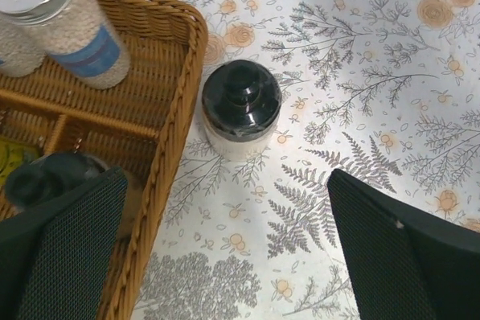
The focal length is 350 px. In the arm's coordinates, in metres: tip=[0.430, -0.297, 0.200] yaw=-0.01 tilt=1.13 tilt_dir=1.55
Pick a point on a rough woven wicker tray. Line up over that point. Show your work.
Rough woven wicker tray: at (124, 123)
Going straight down, the gripper lands at: (227, 201)
Gap right in the image ≈ -0.088 m
Gap up in the image ≈ 0.061 m
Image right, in the arm's axes = (cos(yaw), sin(yaw)) = (cos(-0.01), sin(-0.01)) = (1.000, -0.010)
Image up, in the arm's axes = (-sin(yaw), cos(yaw)) = (0.010, 1.000)
Move = gap right * image right + gap up * image up = -0.088 * (1.000, -0.010) + 0.061 * (0.010, 1.000) = (-0.087, 0.062) m
New position = tip + move = (0.430, -0.297) + (-0.087, 0.062) = (0.343, -0.235) m
Distance to move = sqrt((-0.087)^2 + 0.062^2) = 0.107 m
Lined up already (within 0.02 m)? 0.107 >= 0.02, so no
